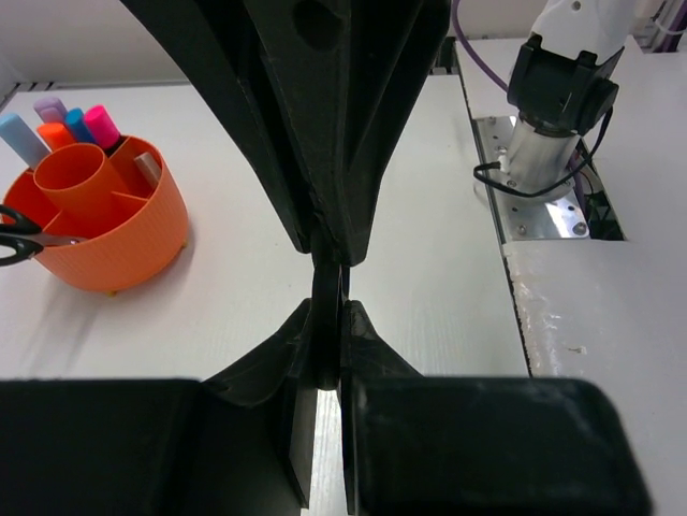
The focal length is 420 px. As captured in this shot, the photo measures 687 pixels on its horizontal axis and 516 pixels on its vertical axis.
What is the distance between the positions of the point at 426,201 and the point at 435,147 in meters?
0.094

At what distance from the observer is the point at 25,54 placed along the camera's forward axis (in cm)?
69.4

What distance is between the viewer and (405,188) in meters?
0.491

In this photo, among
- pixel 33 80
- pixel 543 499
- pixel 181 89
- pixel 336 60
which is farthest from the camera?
pixel 33 80

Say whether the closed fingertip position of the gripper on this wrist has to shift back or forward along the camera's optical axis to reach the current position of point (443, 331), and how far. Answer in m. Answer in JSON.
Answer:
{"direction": "forward", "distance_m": 0.235}

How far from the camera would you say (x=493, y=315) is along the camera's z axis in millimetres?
391

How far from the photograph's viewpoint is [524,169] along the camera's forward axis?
1.481 ft

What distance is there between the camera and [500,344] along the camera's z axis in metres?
0.375

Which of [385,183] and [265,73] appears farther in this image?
[385,183]

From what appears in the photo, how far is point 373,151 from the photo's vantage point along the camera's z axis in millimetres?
118

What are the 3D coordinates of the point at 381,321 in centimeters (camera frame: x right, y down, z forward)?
(3.3, 5.5, 39.4)

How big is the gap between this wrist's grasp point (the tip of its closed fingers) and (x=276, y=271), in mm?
291

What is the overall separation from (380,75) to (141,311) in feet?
1.301

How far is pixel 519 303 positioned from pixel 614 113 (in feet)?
1.106

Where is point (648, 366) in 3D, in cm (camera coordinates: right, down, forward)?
(25.8, 8.7, 35.3)

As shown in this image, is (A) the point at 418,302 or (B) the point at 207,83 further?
(A) the point at 418,302

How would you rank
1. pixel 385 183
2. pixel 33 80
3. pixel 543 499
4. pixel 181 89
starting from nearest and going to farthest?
pixel 543 499, pixel 385 183, pixel 181 89, pixel 33 80

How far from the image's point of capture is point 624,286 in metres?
0.399

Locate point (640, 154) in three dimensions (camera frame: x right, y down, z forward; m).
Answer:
(0.355, -0.132, 0.501)

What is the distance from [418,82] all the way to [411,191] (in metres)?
0.378

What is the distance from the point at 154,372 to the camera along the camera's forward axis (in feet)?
1.237

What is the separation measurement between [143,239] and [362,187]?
326 mm

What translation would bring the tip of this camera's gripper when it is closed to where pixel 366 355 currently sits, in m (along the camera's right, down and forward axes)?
(0.010, 0.004, -0.056)

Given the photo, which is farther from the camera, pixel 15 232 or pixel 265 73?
pixel 15 232

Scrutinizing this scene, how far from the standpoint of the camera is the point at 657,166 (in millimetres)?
488

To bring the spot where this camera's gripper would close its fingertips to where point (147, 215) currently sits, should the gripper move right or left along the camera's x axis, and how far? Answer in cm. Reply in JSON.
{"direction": "left", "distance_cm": 17.2}

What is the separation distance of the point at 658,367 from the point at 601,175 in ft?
0.767
